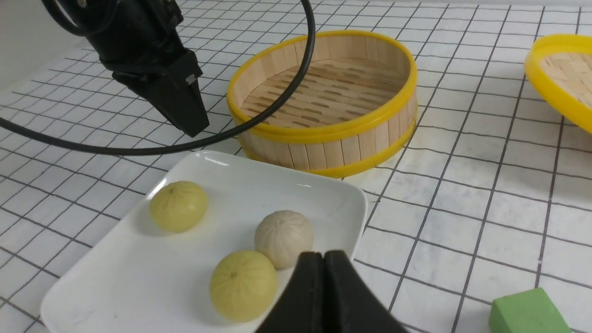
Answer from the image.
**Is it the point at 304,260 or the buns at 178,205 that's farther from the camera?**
the buns at 178,205

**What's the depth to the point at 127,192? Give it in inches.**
19.9 inches

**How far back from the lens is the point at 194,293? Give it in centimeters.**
37.2 centimeters

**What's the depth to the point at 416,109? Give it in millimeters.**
491 millimeters

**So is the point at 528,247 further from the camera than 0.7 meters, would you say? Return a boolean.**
false

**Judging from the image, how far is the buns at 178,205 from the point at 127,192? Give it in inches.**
5.4 inches

